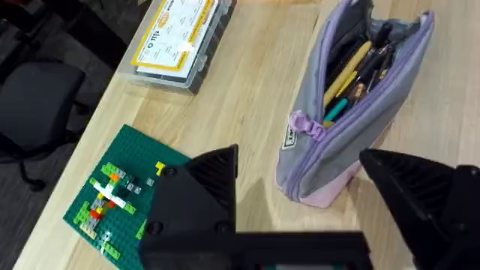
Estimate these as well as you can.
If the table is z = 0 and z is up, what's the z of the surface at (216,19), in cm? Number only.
3.0
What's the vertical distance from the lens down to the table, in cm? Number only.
31.6
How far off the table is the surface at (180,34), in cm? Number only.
3.8
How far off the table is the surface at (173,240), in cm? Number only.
23.9
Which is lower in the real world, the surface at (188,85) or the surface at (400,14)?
surface at (400,14)
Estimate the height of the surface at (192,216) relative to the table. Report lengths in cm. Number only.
23.1
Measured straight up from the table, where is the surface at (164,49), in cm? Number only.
3.8
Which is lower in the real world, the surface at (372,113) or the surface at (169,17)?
surface at (169,17)
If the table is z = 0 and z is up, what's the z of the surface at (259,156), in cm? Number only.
0.0
